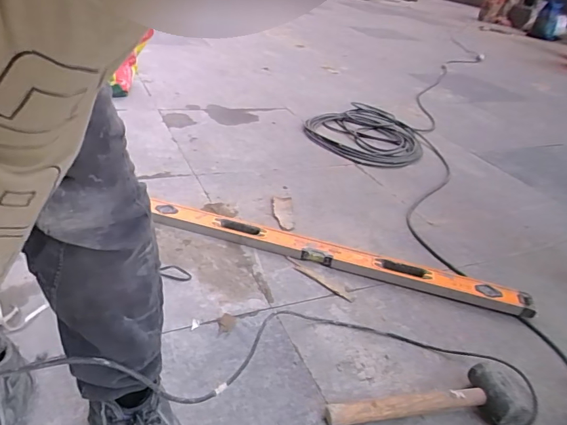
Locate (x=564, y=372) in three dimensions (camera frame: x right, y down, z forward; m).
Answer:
(0.539, 0.309, 0.822)

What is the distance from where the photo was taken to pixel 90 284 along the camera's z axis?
0.404 meters

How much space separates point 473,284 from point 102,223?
0.868m

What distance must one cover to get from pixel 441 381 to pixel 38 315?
0.735m

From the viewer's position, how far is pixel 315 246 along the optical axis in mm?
1058

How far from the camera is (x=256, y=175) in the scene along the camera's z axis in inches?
57.17

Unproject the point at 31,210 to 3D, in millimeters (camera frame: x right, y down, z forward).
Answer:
(-162, -1, 276)

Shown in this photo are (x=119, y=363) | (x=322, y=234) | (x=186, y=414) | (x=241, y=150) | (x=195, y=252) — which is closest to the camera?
(x=119, y=363)

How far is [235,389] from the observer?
711 millimetres

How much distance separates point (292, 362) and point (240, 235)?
384 mm

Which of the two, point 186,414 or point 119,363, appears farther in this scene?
point 186,414

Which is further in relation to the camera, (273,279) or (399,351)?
(273,279)

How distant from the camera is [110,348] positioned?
45.8cm

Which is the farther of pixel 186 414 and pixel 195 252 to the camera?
pixel 195 252

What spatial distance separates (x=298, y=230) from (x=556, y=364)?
0.639 m

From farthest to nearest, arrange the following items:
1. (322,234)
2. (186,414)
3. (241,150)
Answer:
1. (241,150)
2. (322,234)
3. (186,414)

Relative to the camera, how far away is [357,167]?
1604 millimetres

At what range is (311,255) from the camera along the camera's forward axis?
3.419ft

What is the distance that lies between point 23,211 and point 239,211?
94.0 cm

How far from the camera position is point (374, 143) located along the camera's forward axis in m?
1.836

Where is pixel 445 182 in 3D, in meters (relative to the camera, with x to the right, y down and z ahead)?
(0.611, -0.113, 1.615)

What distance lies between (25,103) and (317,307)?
2.524 ft

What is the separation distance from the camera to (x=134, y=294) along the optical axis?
43.2 centimetres
